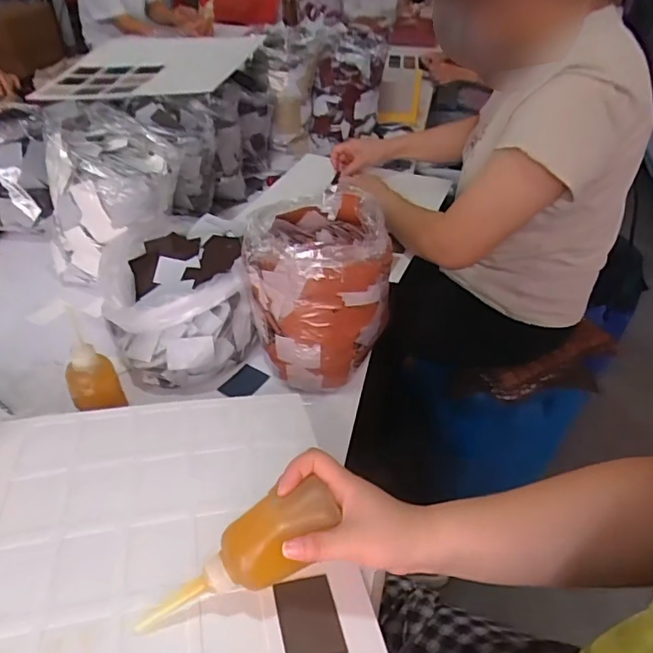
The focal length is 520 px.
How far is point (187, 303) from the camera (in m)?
0.739
